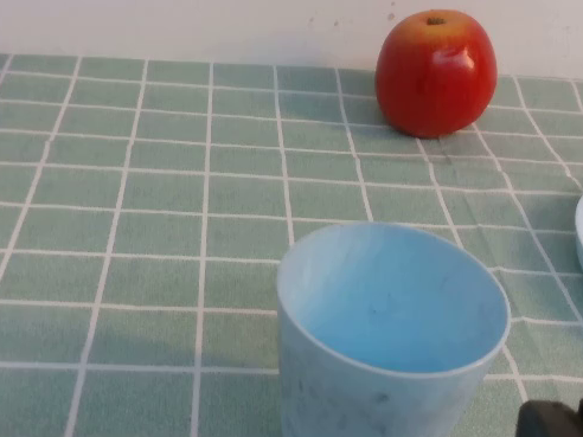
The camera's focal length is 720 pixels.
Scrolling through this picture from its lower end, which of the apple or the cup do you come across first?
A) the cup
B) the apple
A
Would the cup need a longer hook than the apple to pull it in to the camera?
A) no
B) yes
A
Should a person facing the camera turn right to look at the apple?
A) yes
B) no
B
